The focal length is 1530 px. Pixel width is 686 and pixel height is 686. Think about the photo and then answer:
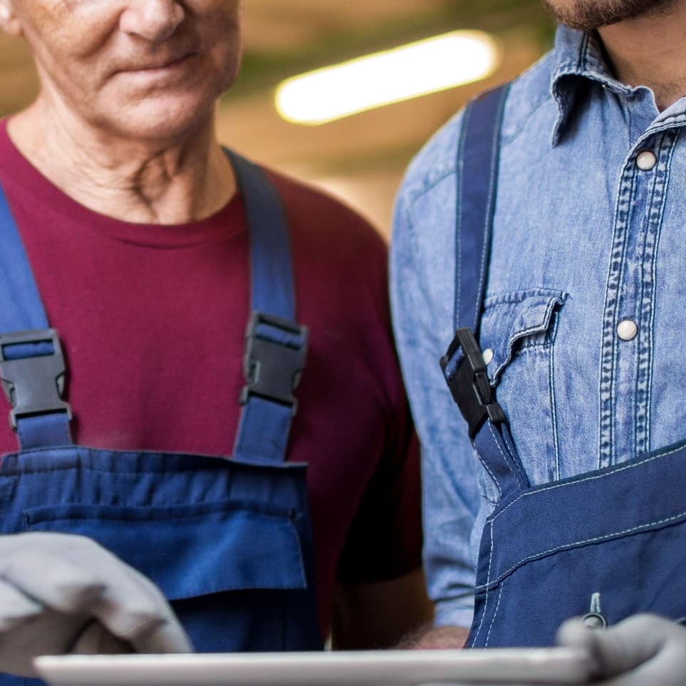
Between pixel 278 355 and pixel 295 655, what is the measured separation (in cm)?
86

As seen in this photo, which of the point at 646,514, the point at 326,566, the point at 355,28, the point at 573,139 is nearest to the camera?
the point at 646,514

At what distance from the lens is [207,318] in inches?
74.4

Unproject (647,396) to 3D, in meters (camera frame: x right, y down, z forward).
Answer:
(0.28, 0.05, 1.41)

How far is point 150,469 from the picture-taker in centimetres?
175

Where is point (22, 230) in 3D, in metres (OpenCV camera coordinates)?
(-0.39, -0.14, 1.88)

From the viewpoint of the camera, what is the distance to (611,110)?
1.57 metres

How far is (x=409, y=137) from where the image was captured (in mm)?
11385

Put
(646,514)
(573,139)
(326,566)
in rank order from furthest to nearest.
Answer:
(326,566) > (573,139) > (646,514)

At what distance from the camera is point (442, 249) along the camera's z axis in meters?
1.69

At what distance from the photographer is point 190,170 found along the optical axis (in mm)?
1971

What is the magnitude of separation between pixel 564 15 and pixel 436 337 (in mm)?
412

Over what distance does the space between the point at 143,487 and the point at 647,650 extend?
82 cm

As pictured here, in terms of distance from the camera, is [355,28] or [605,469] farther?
[355,28]

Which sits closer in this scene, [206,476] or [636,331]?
[636,331]

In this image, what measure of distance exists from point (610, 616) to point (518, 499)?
165 millimetres

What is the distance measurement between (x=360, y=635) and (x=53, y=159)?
29.7 inches

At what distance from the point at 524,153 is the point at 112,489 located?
0.59 meters

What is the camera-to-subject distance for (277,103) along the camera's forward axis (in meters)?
8.51

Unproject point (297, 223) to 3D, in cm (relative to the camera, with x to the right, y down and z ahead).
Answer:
(-6, -16, 205)

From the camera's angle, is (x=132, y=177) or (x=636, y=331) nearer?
(x=636, y=331)

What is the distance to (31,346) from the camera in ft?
5.81

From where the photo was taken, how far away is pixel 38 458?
67.9 inches
